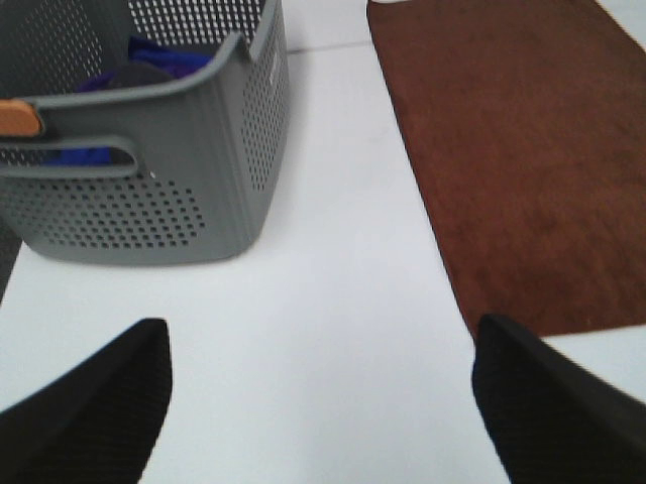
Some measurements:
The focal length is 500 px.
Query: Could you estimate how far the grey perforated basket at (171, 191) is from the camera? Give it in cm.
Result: 39.0
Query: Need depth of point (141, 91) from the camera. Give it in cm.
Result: 32.4
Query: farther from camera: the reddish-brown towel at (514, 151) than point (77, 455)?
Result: yes
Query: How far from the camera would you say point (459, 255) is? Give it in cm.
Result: 45.3
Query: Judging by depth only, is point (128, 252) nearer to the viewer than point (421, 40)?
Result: yes
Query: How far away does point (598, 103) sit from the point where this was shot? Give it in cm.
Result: 58.3
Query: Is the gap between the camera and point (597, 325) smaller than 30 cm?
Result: no
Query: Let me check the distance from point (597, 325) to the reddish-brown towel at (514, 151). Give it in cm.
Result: 21.1
